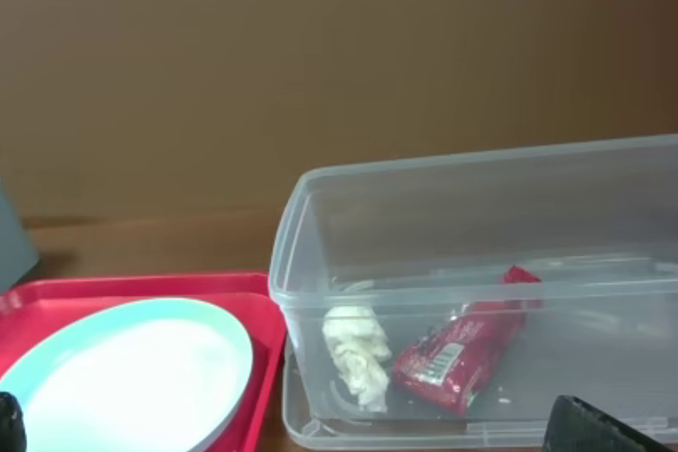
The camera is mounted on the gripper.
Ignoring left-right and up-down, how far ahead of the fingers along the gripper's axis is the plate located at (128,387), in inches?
9.0
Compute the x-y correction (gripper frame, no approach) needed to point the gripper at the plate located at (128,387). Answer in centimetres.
11.2 left and 19.6 down
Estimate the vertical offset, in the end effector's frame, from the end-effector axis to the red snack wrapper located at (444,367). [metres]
0.119 down
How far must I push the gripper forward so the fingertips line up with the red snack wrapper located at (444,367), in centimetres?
15.8
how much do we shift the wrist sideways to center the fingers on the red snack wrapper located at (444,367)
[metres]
0.084 right
